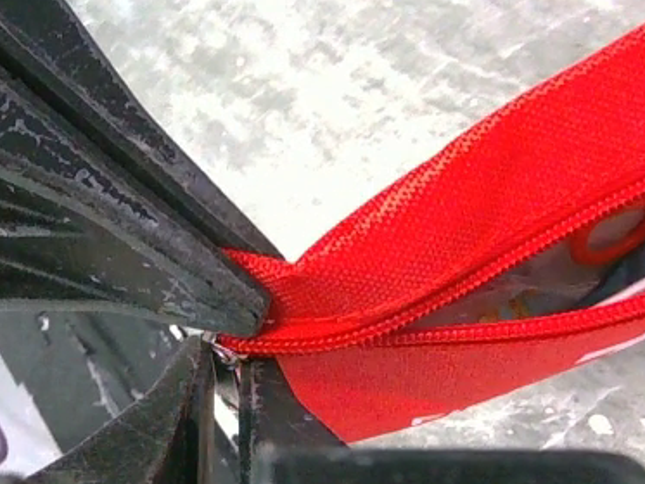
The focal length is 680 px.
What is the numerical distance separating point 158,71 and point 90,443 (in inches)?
12.48

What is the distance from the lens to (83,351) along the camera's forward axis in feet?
1.266

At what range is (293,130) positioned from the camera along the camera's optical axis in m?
0.332

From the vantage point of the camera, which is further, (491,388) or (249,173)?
(249,173)

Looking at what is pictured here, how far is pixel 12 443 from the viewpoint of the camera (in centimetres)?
41.5

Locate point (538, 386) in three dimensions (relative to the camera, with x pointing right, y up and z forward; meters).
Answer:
(0.086, -0.058, 0.277)

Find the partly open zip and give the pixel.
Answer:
[526, 267]

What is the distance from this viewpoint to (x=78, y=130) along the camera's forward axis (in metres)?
0.099

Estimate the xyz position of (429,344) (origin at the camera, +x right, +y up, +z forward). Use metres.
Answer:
(0.022, -0.022, 0.145)

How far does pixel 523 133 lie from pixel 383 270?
0.034 meters

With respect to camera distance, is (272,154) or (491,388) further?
(272,154)

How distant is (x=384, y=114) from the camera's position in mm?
311

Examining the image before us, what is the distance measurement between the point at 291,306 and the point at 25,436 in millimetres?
357

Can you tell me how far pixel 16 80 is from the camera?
93mm

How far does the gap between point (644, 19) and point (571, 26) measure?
2.5 centimetres

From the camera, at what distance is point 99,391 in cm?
37.8

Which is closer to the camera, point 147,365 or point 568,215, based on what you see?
point 568,215

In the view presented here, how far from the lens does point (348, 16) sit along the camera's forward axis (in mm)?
321
